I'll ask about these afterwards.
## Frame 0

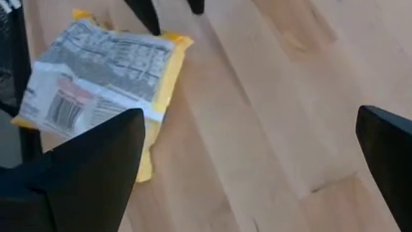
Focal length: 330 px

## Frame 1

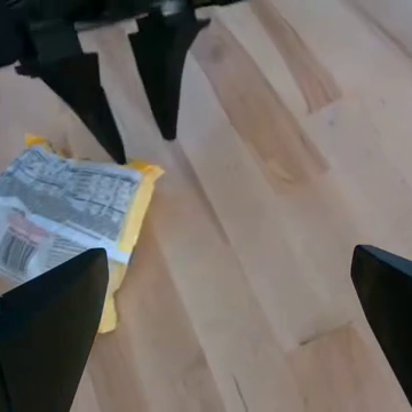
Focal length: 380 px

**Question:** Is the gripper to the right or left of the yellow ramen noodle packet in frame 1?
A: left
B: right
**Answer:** B

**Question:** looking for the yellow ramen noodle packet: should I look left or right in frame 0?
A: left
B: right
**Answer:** A

